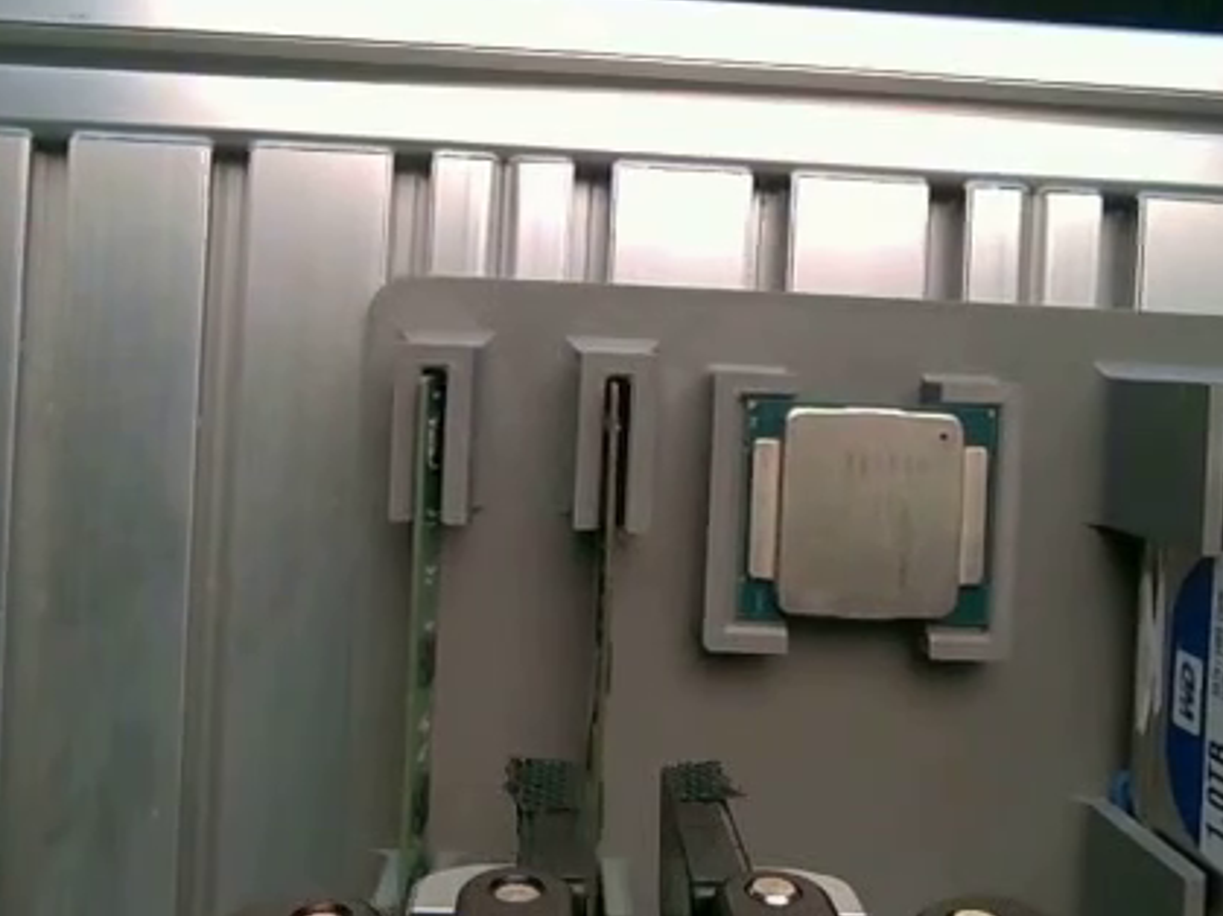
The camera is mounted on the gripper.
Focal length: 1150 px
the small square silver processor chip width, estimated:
0.038 m
